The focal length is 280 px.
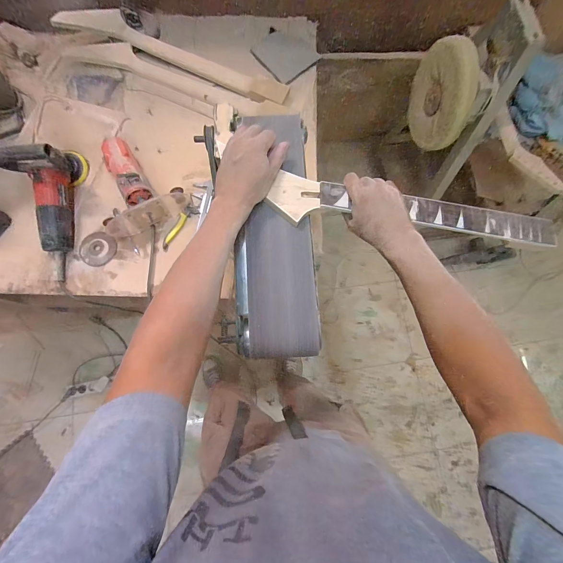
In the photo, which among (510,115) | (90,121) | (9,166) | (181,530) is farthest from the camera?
(510,115)

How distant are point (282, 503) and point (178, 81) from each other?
99.3 centimetres

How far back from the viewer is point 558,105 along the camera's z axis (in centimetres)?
84.7

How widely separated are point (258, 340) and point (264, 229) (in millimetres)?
169

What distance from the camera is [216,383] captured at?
4.061 ft

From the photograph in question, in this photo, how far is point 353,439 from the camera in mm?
497

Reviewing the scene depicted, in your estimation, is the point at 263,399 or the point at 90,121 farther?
the point at 263,399

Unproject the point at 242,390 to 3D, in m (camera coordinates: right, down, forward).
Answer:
(-0.174, 0.491, 1.251)

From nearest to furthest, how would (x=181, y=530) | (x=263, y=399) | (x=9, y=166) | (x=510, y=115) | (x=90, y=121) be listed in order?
(x=181, y=530) → (x=9, y=166) → (x=90, y=121) → (x=510, y=115) → (x=263, y=399)

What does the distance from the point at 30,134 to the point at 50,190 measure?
0.840 feet

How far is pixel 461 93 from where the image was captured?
2.249ft

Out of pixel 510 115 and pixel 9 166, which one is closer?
pixel 9 166

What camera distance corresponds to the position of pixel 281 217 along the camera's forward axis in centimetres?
43.5

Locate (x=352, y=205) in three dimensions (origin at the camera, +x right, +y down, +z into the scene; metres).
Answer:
(0.110, -0.117, 0.431)

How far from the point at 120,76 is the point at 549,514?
46.03 inches

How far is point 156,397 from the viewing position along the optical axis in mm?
236

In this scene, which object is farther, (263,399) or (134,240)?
(263,399)

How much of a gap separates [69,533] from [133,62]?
1.045 meters

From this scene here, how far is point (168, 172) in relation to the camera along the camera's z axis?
0.733m

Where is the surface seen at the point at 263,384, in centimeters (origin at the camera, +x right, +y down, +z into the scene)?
(-8.0, 47.1, 127.2)

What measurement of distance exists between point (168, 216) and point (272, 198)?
39.0 cm

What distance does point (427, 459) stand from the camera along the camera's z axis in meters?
1.166

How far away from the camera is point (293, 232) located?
435 millimetres
